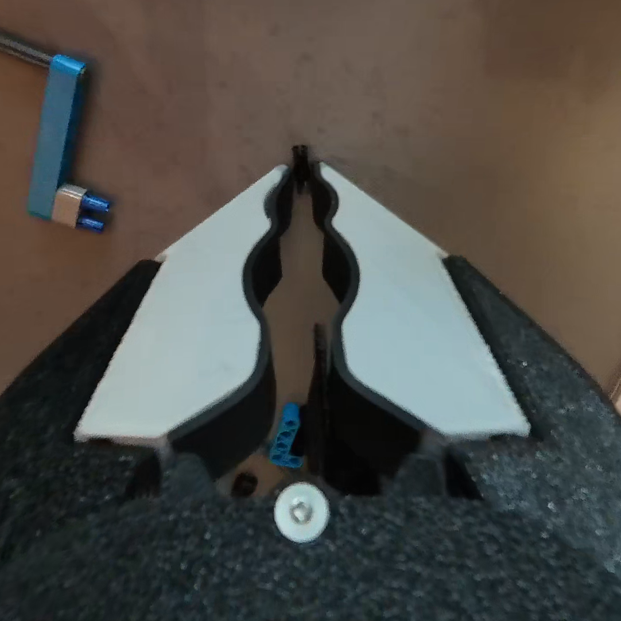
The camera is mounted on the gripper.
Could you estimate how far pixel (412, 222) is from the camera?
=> 16.1 centimetres
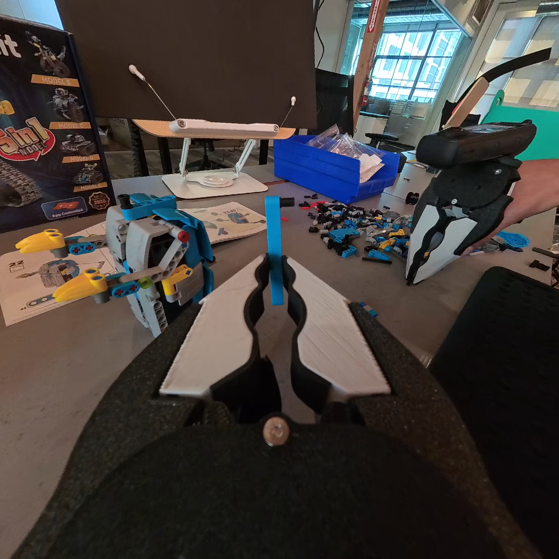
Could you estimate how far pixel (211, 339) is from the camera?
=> 7.9 centimetres
